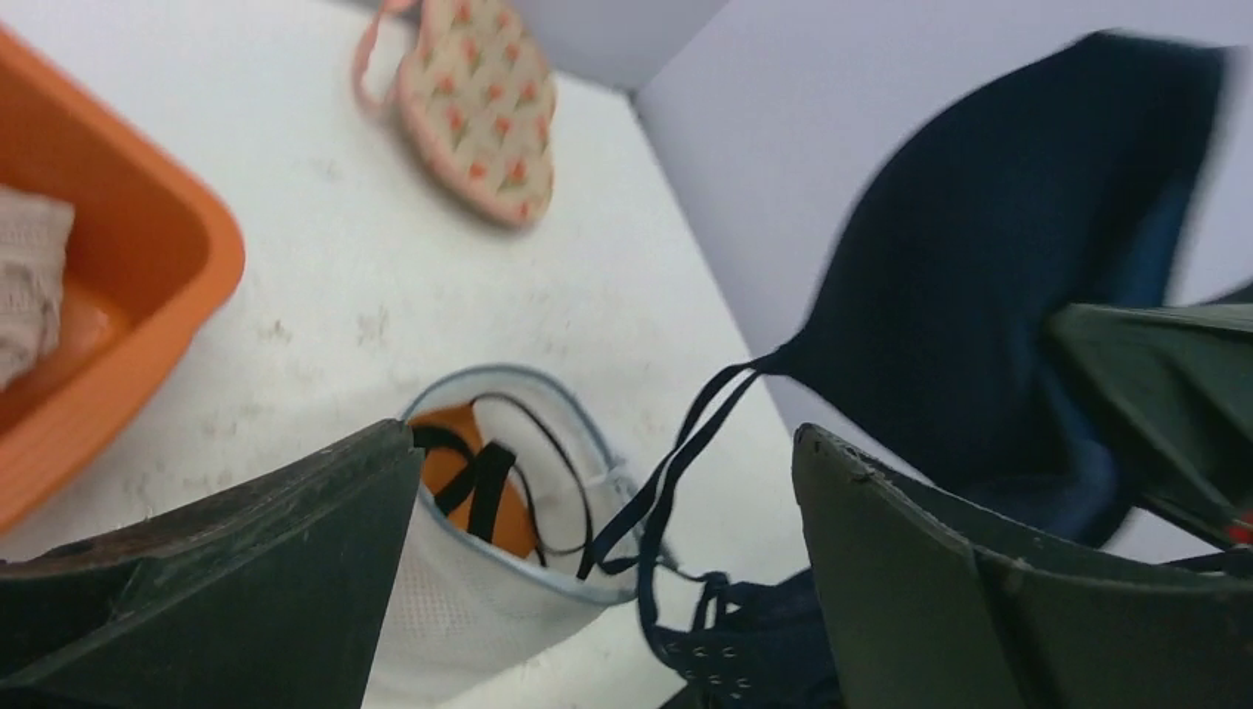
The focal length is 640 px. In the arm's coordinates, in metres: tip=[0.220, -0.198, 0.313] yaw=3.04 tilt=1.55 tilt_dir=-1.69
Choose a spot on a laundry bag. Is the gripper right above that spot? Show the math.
Laundry bag: at (503, 587)
Going straight down, the gripper lands at: (218, 654)
Offset right in the picture ≈ 0.085 m
Offset up in the picture ≈ 0.025 m
Picture right, in the arm's axes = (cos(yaw), sin(yaw)) = (cos(3.04), sin(3.04)) = (-0.995, 0.101)
Picture up, in the arm's axes = (-sin(yaw), cos(yaw)) = (-0.101, -0.995)
Move = offset right · picture right + offset up · picture up = 0.085 · (-0.995, 0.101) + 0.025 · (-0.101, -0.995) = (-0.087, -0.016) m
Target = tip + move = (0.220, -0.198) + (-0.087, -0.016) = (0.133, -0.214) m
Length of the move = √((-0.087)² + (-0.016)²) = 0.088 m
Lined up (within 0.02 m)? 0.088 ≥ 0.02, so no
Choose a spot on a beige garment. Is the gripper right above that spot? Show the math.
Beige garment: at (37, 217)
Going straight down, the gripper lands at: (218, 654)
Offset right in the picture ≈ -0.156 m
Offset up in the picture ≈ 0.150 m
Picture right, in the arm's axes = (cos(yaw), sin(yaw)) = (cos(3.04), sin(3.04)) = (-0.995, 0.101)
Picture up, in the arm's axes = (-sin(yaw), cos(yaw)) = (-0.101, -0.995)
Move = offset right · picture right + offset up · picture up = -0.156 · (-0.995, 0.101) + 0.150 · (-0.101, -0.995) = (0.140, -0.165) m
Target = tip + move = (0.220, -0.198) + (0.140, -0.165) = (0.360, -0.363) m
Length of the move = √(0.140² + (-0.165)²) = 0.216 m
Lined up (within 0.02 m)? 0.216 ≥ 0.02, so no
